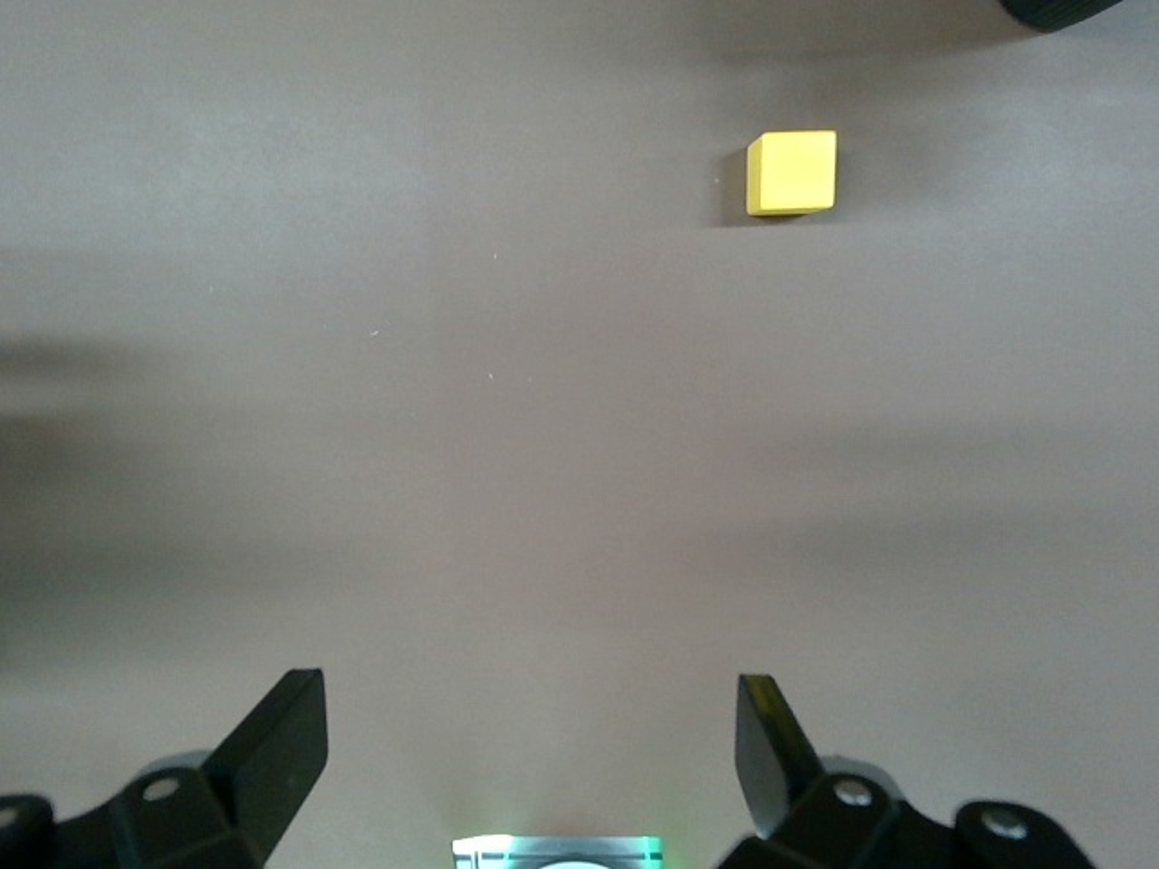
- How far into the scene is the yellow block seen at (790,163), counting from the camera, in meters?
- 0.467 m or so.
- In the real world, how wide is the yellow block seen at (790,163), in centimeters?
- Just about 5.6 cm.
